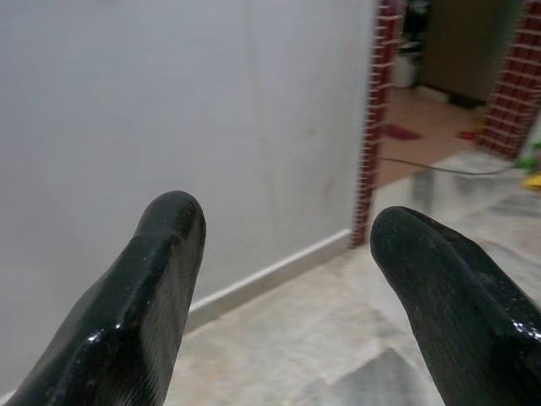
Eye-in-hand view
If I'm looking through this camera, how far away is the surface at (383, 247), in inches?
4.0 inches
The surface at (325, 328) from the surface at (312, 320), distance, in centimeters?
4.3 centimeters
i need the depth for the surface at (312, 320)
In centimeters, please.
96.1 centimeters
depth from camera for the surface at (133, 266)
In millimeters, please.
65 millimeters
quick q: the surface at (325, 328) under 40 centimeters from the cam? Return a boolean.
False
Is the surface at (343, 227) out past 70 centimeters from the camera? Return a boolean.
True
